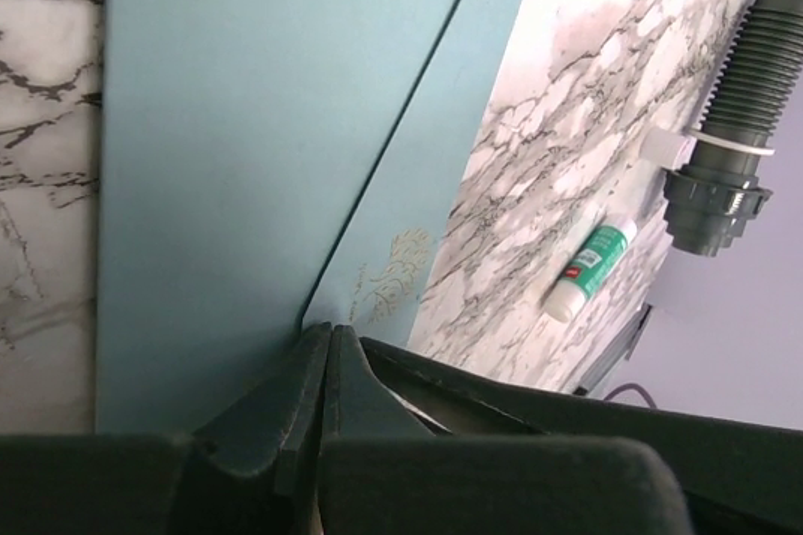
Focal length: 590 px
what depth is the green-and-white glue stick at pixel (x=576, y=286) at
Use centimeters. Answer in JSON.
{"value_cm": 31.8}

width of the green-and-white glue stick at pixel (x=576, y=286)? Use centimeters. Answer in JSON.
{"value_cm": 2.0}

